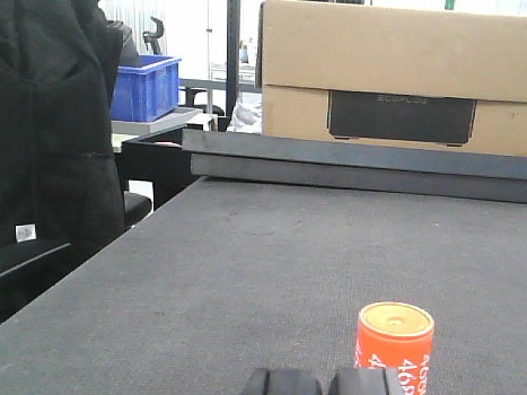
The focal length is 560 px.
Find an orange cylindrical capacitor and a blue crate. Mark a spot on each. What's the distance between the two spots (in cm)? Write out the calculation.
Orange cylindrical capacitor: pixel (395, 357), depth ~ 32.5 cm
Blue crate: pixel (145, 86), depth ~ 138.4 cm
Offset across the image ~ 65.2 cm
Depth offset = 138.4 - 32.5 = 105.9 cm
Distance = sqrt(offset across the image**2 + depth offset**2) = sqrt(65.2**2 + 105.9**2) = 124.4 cm
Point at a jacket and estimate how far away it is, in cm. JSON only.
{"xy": [36, 146], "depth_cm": 92.0}
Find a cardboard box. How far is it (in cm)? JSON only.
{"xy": [407, 73], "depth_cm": 93.6}
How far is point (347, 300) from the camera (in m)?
0.55
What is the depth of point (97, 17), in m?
0.97
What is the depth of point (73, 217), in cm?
96.7
